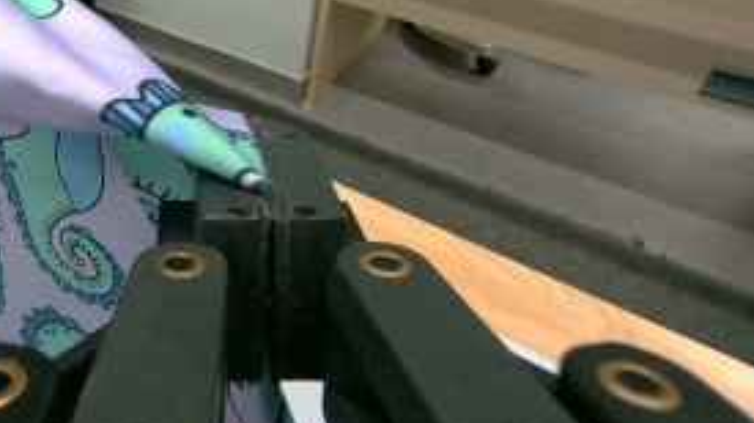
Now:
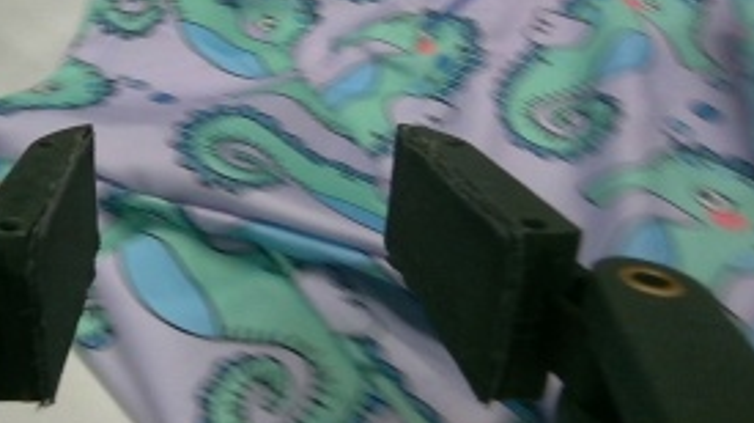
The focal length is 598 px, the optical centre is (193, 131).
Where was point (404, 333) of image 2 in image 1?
out of view
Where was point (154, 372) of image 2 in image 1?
out of view
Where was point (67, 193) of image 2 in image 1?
on the gripper
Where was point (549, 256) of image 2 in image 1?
on the gripper
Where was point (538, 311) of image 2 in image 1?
on the gripper
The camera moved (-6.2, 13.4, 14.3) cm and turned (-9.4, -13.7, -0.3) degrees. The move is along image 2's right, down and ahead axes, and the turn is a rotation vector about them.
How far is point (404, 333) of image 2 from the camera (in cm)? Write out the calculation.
In image 1: out of view, so can't triangulate
Estimated depth ≈ 16.2 cm
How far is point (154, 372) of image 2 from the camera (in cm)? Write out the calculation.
In image 1: out of view, so can't triangulate
Estimated depth ≈ 16.5 cm
